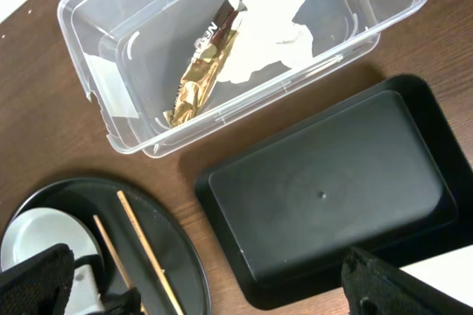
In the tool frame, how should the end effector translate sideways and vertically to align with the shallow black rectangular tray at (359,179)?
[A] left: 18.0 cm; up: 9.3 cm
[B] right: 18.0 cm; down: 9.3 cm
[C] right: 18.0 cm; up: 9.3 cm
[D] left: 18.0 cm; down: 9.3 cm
[B] right: 18.0 cm; down: 9.3 cm

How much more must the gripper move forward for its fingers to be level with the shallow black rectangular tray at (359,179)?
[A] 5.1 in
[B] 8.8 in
[B] 8.8 in

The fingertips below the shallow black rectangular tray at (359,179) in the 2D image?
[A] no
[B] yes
[B] yes

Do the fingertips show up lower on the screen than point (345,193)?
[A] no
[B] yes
[B] yes

